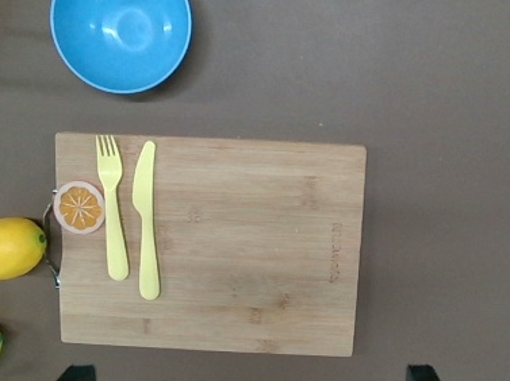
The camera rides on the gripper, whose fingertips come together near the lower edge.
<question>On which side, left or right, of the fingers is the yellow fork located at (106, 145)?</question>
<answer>left</answer>
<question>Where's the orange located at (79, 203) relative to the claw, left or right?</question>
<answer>left</answer>
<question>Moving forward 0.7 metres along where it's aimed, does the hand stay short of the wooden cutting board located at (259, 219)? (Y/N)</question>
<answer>N</answer>
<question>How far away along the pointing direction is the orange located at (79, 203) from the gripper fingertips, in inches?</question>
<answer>15.6 inches</answer>
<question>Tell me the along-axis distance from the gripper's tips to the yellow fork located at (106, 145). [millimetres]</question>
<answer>391 millimetres</answer>
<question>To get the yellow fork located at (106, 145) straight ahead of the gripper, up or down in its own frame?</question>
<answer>up</answer>
